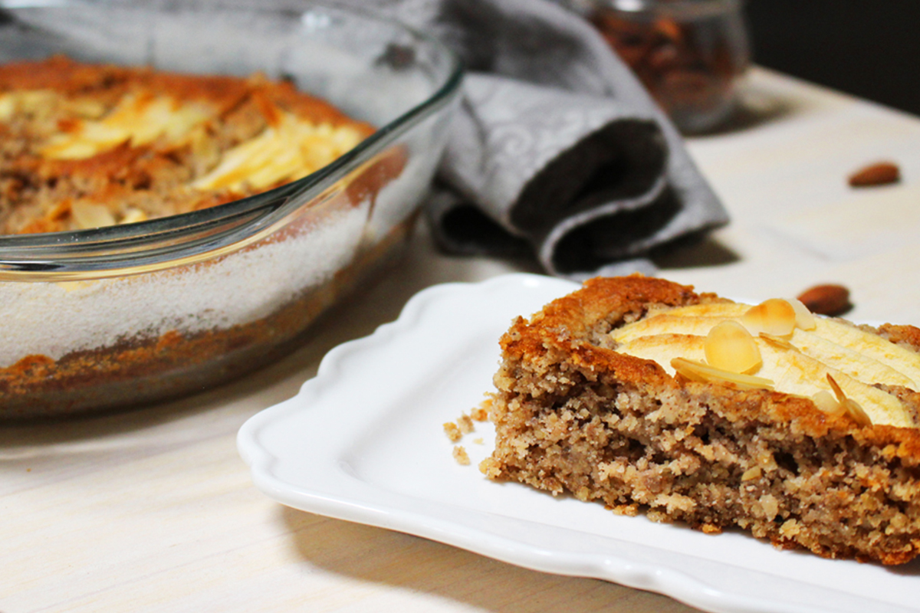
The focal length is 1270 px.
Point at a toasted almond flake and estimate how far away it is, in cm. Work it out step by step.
Pixel: (717, 375)
Opposite edges: (671, 364), (772, 387)
Span in pixels = √((772 - 671)² + (387 - 364)²) = 104 px
Actual span ≈ 2.0 cm
Depth = focal length × actual span / span in pixels = 1270 × 2.0 / 104 = 24.4 cm
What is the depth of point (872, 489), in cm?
23.3
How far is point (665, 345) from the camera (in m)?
0.260
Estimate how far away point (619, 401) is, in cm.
25.2
